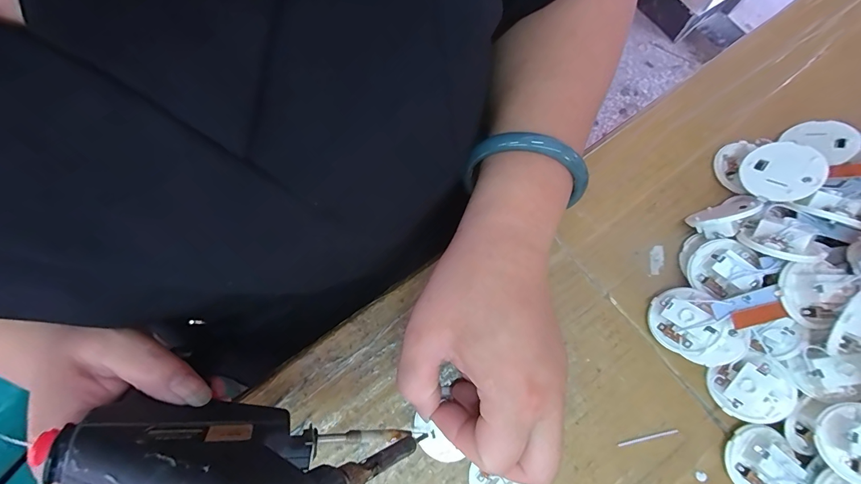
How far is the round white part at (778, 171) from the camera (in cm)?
22.9
